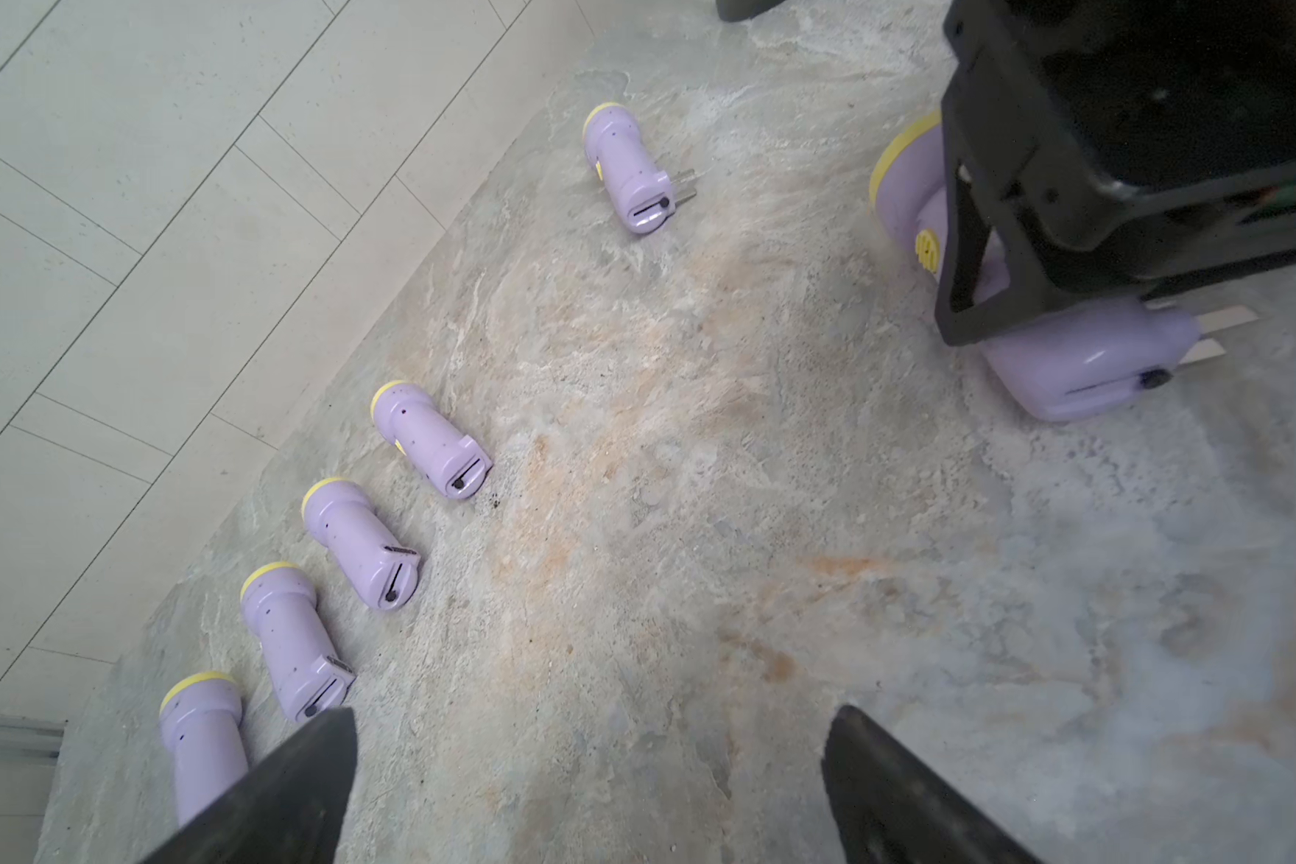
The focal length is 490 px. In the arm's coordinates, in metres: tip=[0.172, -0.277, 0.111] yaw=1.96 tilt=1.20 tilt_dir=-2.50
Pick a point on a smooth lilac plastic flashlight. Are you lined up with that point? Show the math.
Smooth lilac plastic flashlight: at (377, 561)
Spot straight below the gripper: (761, 775)
Gap right in the image ≈ -0.198 m
Gap up in the image ≈ 0.109 m
Image right, in the arm's axes = (cos(yaw), sin(yaw)) = (cos(1.96), sin(1.96)) = (-0.379, 0.925)
Image up, in the arm's axes = (-sin(yaw), cos(yaw)) = (-0.925, -0.379)
Move = gap right * image right + gap up * image up = -0.198 * (-0.379, 0.925) + 0.109 * (-0.925, -0.379) = (-0.026, -0.224) m
New position = tip + move = (0.172, -0.277) + (-0.026, -0.224) = (0.146, -0.501) m
Distance to move = sqrt((-0.026)^2 + (-0.224)^2) = 0.226 m
Lined up (within 0.02 m)? 0.226 >= 0.02, so no
